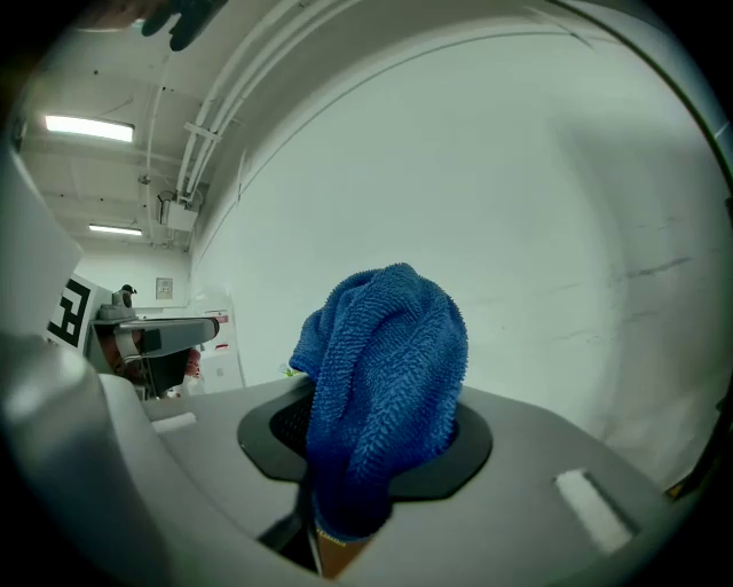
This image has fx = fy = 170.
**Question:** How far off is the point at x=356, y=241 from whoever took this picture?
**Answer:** Around 534 millimeters.

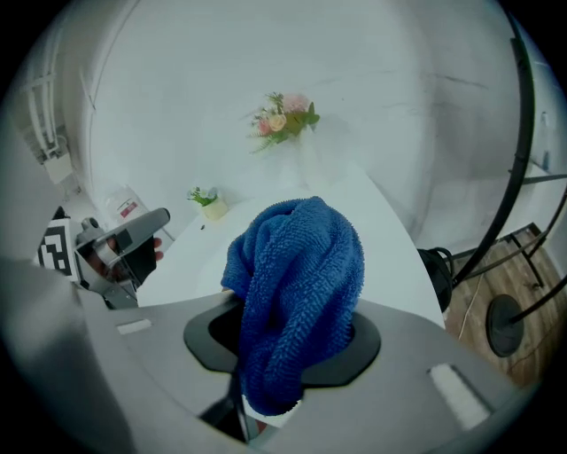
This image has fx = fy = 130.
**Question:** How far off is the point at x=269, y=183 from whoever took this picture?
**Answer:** Around 530 millimeters.

